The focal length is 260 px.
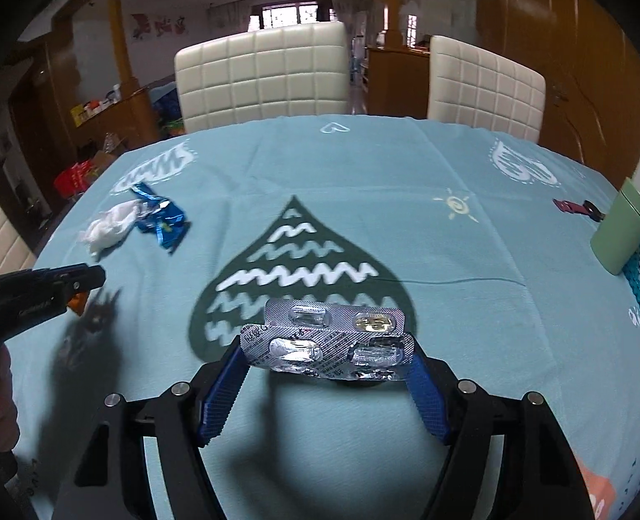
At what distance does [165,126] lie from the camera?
1.939 m

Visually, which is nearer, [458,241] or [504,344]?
[504,344]

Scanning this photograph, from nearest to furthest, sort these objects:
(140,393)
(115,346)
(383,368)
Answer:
(383,368) < (140,393) < (115,346)

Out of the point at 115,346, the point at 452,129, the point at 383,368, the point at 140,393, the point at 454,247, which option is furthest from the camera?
the point at 452,129

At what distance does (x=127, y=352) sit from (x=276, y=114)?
541mm

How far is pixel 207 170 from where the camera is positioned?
0.291 meters

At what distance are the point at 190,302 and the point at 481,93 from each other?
0.735 meters

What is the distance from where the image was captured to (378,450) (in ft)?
0.328

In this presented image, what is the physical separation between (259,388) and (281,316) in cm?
5.2

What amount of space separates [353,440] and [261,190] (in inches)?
9.01

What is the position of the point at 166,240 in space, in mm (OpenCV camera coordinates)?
(-132, -18, 191)

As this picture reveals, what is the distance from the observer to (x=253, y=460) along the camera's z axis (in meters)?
0.098

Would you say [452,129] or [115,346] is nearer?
[115,346]

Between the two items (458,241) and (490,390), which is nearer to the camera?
(490,390)

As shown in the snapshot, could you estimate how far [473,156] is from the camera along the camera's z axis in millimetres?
302

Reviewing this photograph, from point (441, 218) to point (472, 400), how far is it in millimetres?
183

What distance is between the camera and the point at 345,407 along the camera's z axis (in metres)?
0.117

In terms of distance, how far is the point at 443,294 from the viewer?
0.522ft

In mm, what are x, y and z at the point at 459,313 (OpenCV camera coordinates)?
(92, 35, 149)

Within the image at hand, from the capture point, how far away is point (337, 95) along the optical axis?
466 mm

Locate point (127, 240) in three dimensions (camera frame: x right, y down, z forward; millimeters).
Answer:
(-204, -24, 216)

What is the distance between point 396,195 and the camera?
9.17 inches

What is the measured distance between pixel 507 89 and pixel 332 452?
809mm
